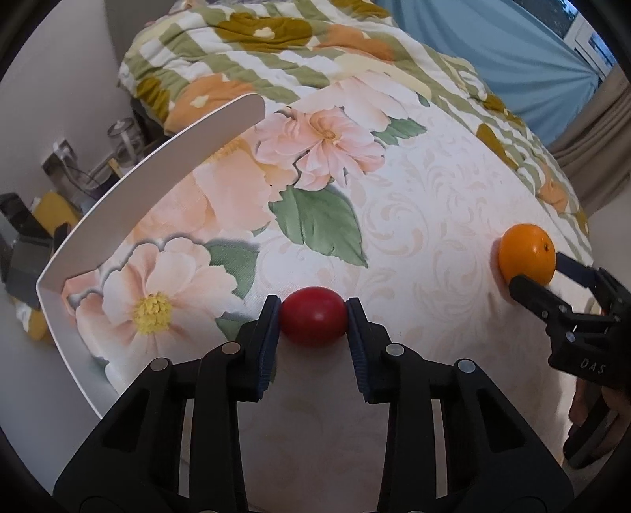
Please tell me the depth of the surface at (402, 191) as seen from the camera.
roughly 6.8 inches

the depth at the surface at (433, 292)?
roughly 5.7 inches

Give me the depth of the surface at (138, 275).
roughly 4.7 inches

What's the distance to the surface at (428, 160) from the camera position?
roughly 7.6 inches

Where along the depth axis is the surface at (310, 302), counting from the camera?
roughly 4.2 inches

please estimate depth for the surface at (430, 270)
roughly 5.9 inches

